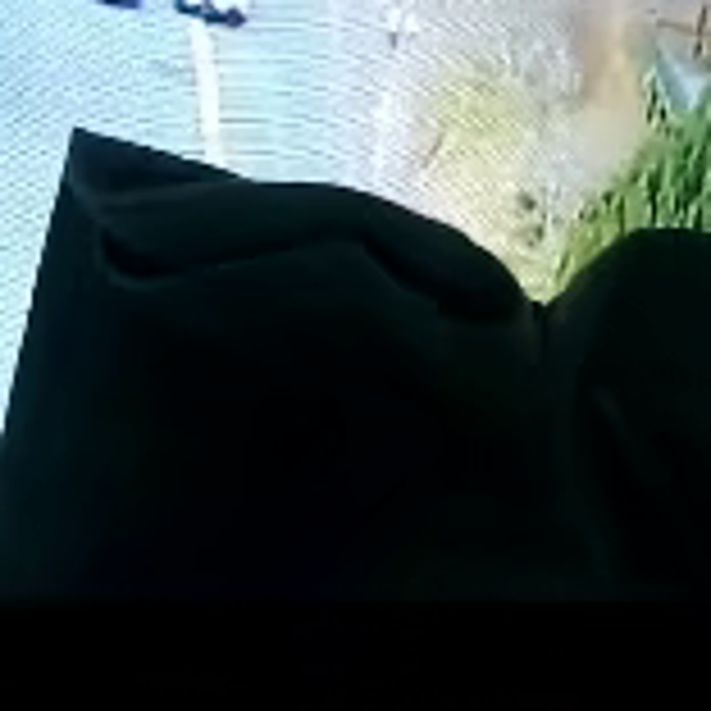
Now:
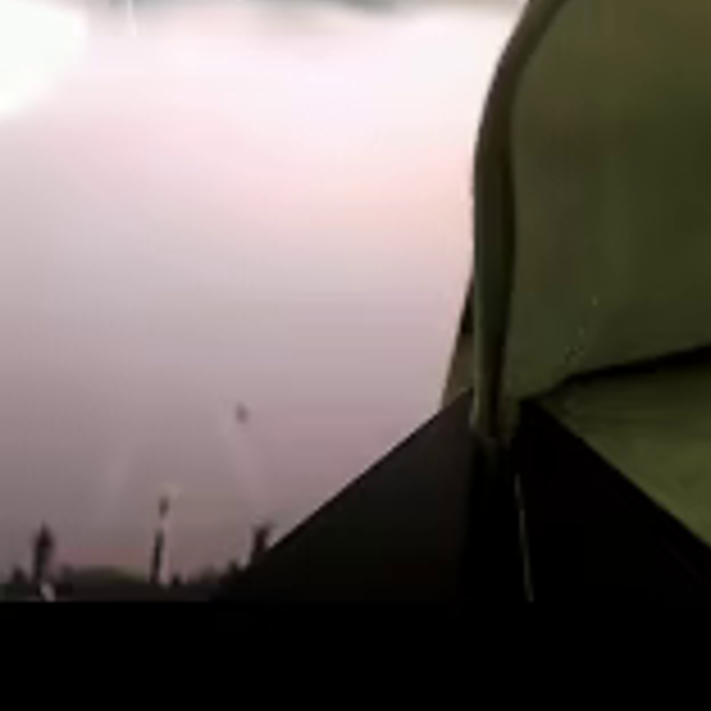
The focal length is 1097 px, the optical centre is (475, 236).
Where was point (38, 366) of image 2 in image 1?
out of view
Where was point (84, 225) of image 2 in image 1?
out of view
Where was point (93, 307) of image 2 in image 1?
out of view
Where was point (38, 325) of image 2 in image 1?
out of view
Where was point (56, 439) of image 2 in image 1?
out of view
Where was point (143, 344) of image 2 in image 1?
out of view
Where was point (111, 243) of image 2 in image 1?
out of view
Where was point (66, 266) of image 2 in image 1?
out of view
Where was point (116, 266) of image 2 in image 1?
out of view
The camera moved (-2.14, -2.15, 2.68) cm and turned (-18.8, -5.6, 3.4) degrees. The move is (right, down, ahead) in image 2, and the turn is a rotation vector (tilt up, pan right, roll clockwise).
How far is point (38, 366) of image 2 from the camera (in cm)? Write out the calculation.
Match in image 1: out of view, so can't triangulate
Depth by eye ≈ 21.1 cm
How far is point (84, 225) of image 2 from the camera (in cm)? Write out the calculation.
Match in image 1: out of view, so can't triangulate
Depth by eye ≈ 20.3 cm
